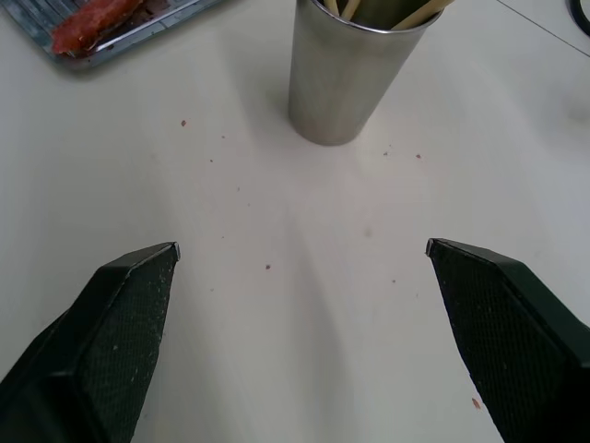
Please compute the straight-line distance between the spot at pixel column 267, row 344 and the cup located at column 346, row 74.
13.4 centimeters.

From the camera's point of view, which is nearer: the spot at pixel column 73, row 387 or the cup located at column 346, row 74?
The spot at pixel column 73, row 387.

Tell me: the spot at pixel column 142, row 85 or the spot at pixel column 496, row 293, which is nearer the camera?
The spot at pixel column 496, row 293.

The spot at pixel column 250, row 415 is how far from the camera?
16.0 centimeters.

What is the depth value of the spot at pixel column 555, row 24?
30.1 centimeters.

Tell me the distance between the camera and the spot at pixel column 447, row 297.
9.3 centimeters.

